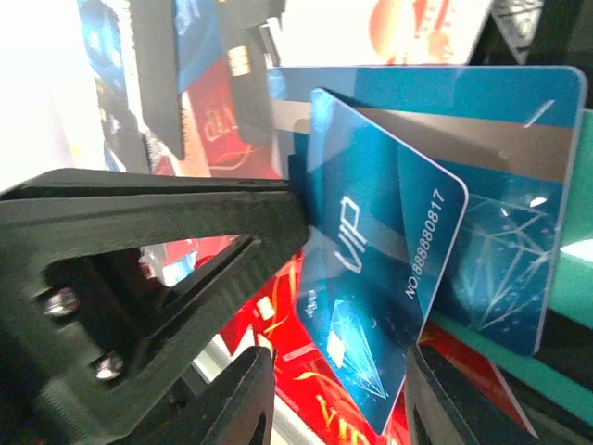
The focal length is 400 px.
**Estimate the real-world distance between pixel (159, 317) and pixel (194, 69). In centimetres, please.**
9.8 cm

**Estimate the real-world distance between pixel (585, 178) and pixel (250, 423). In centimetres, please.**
7.4 cm

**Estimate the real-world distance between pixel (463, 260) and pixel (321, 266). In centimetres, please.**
4.9 cm

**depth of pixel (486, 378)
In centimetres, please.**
8.3 cm

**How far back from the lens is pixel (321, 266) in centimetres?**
11.9 cm

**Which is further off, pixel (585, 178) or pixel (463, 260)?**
Pixel (463, 260)

